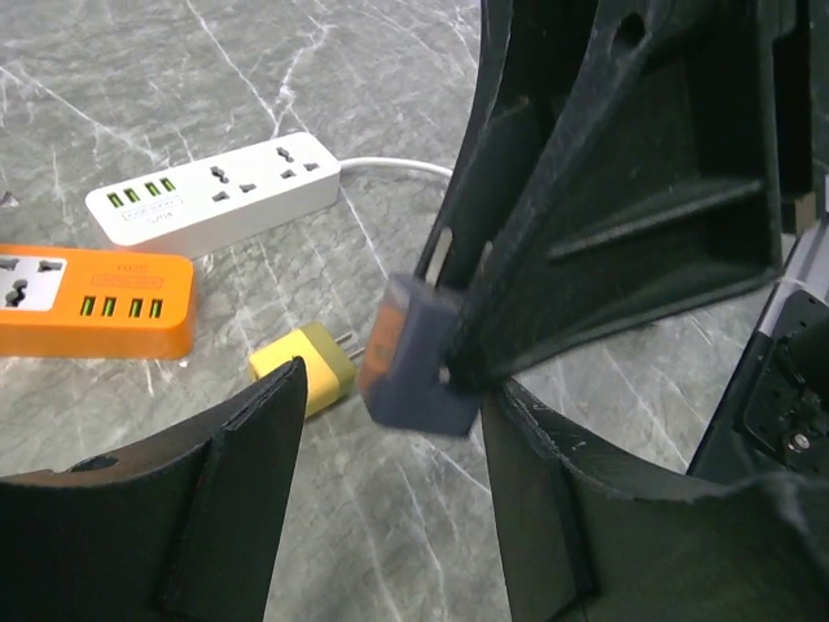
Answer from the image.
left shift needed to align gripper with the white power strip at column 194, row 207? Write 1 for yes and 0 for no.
1
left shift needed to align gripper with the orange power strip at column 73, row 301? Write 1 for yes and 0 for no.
1
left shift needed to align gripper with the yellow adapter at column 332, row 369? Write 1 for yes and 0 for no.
1
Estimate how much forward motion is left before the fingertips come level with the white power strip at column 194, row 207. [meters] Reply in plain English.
Along the tool axis, the white power strip at column 194, row 207 sits beyond the tool tip by 0.161 meters.
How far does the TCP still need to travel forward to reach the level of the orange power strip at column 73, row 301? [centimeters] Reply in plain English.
In the gripper's forward direction, the gap from the tips to the orange power strip at column 73, row 301 measures 8.0 centimeters.
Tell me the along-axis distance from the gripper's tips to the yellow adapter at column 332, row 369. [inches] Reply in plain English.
Looking down the gripper's axis, the fingertips are behind the yellow adapter at column 332, row 369 by 2.6 inches.
